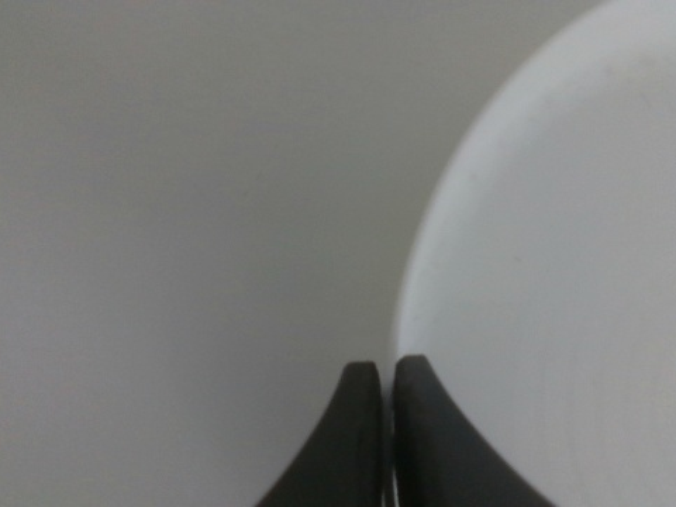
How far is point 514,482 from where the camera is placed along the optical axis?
0.077m

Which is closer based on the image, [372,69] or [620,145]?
[620,145]

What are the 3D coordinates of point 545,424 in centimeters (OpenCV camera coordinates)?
(4.5, 3.7, 13.8)

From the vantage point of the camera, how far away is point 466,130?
6.92 inches

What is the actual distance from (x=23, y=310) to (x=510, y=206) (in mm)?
117

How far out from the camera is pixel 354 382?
10.8cm

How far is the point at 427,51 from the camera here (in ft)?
0.579

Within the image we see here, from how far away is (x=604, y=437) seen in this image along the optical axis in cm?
14.0

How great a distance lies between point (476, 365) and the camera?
0.449 feet

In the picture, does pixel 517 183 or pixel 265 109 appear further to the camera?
pixel 265 109

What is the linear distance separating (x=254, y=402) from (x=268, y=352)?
0.49 inches

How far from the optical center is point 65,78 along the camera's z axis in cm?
16.5

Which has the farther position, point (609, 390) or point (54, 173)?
point (54, 173)

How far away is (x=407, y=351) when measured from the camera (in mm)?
140

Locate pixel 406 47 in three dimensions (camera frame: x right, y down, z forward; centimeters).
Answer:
(1.9, -5.7, 17.5)

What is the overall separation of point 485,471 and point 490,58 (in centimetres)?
13.3
